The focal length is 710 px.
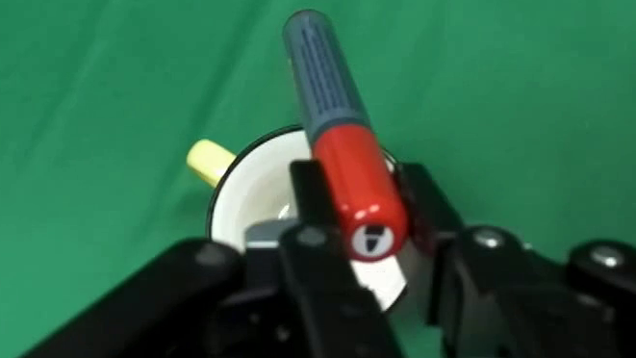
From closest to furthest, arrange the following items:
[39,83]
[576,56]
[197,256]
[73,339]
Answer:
1. [73,339]
2. [197,256]
3. [576,56]
4. [39,83]

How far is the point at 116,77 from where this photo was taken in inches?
16.96

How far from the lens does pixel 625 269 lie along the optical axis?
0.124m

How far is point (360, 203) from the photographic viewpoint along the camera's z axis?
15.6 centimetres

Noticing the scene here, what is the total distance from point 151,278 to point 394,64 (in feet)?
1.057

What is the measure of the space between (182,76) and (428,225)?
1.017ft

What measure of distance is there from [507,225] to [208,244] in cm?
29.6

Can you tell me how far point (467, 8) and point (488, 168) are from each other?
9.6 centimetres

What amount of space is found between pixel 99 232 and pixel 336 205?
28.6 cm

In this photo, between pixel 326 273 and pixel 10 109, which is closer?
pixel 326 273

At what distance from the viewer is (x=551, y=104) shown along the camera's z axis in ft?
1.324

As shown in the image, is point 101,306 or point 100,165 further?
point 100,165

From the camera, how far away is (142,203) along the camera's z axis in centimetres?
41.2

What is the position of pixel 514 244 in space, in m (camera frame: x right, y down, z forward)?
(0.035, 0.012, 0.133)

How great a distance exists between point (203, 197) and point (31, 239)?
10.9 cm

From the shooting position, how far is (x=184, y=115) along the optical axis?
0.422 m

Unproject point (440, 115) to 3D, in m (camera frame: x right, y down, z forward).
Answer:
(0.068, -0.036, 0.408)

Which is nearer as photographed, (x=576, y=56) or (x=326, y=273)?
(x=326, y=273)

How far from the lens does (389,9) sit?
16.68 inches

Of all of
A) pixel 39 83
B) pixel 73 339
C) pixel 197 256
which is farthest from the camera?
pixel 39 83

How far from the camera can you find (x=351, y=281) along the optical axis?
115mm

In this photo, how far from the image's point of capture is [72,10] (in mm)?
444

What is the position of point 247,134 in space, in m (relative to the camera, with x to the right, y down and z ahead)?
(-0.042, -0.027, 0.416)
